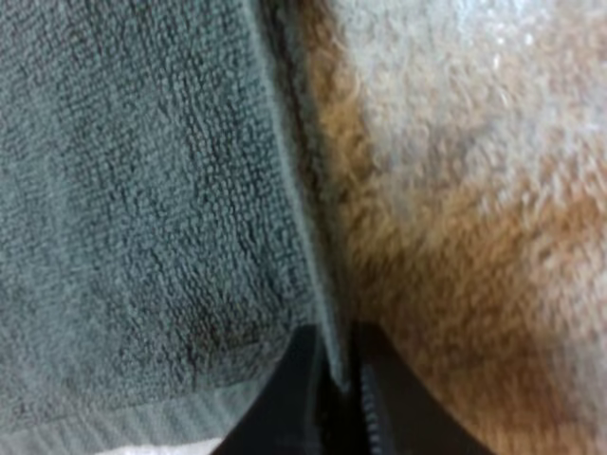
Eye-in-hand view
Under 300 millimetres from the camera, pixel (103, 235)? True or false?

True

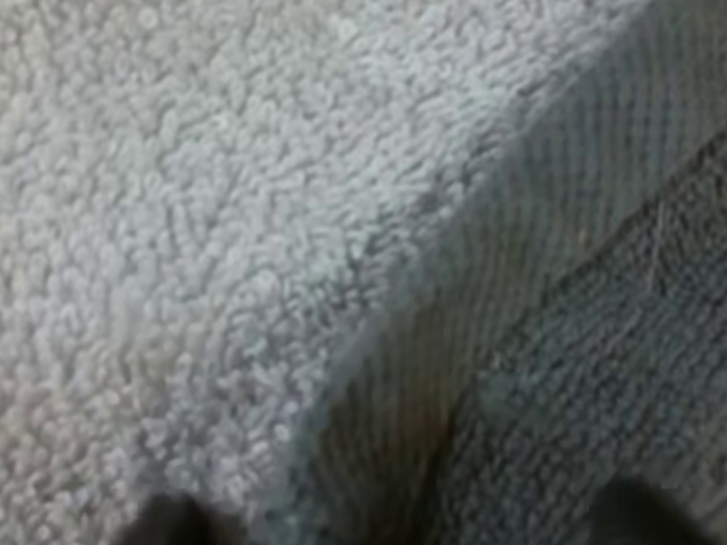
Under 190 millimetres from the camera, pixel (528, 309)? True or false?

True

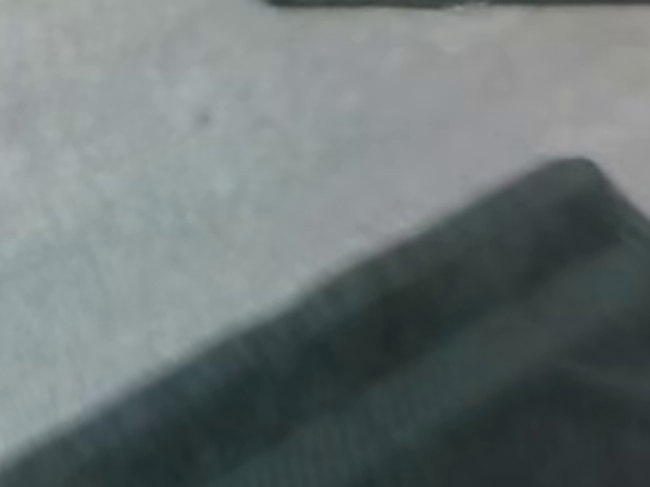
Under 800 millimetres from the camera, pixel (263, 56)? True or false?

True

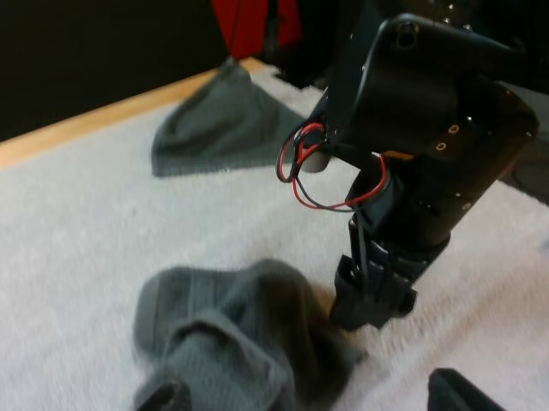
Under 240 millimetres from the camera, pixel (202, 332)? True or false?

False

